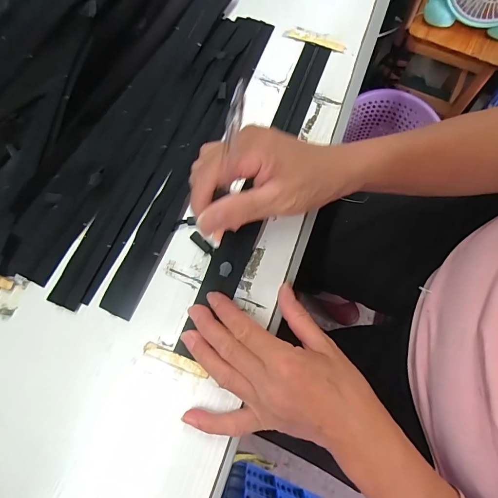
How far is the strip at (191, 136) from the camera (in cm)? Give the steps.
Edges: (249, 19), (103, 309)
Real size ≈ 32.7 cm
Size in pixels = √((249 − 103)² + (309 − 19)²) = 325 px
Focal length ≈ 340 px
Depth = focal length × real size / size in pixels = 340 × 32.7 / 325 = 34.2 cm
